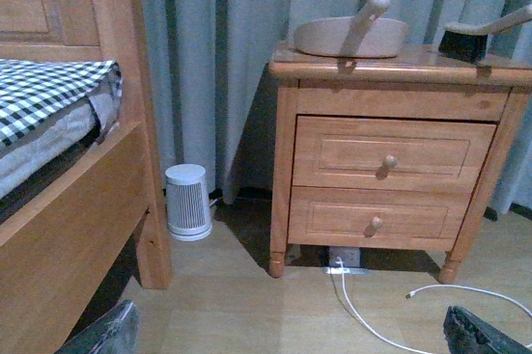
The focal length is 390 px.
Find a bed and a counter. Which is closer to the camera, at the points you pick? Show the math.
Bed: at (45, 250), depth ≈ 41.3 cm
Counter: at (402, 104), depth ≈ 69.9 cm
Depths: 41.3 < 69.9
Closer: bed
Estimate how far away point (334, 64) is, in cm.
68.0
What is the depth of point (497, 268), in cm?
97.0
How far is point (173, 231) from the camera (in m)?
1.06
